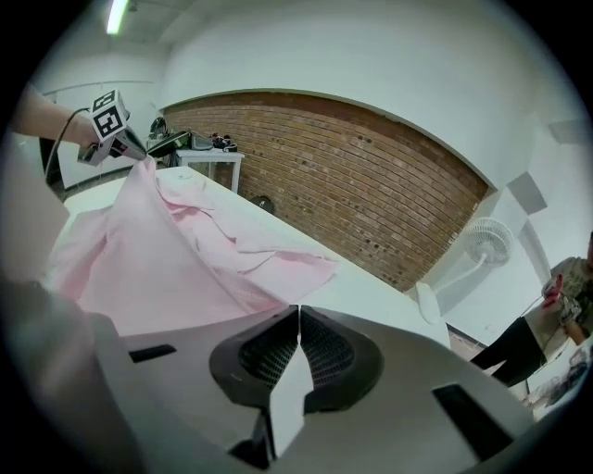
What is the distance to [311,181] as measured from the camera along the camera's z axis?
3.980 feet

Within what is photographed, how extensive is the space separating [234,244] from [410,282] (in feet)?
5.227

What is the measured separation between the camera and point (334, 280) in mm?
262

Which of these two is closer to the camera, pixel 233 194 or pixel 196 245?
pixel 196 245

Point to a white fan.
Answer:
(486,245)

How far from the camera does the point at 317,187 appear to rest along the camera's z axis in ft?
3.979

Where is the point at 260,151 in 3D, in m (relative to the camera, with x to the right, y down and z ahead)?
(-0.398, -0.921, 1.280)

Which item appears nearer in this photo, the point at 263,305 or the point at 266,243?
the point at 263,305

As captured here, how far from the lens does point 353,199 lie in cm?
112.2

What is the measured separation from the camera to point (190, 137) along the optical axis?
2.737 ft

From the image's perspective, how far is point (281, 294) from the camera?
0.664 feet

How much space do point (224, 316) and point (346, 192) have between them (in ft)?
3.946

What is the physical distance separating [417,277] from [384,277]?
337 millimetres

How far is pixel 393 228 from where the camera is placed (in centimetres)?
106.4

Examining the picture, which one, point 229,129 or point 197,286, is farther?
point 229,129

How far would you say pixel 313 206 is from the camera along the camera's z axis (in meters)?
1.309

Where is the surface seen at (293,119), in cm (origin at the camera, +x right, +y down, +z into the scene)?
(-5.5, -107.1, 101.9)

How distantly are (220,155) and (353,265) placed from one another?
1.317 m
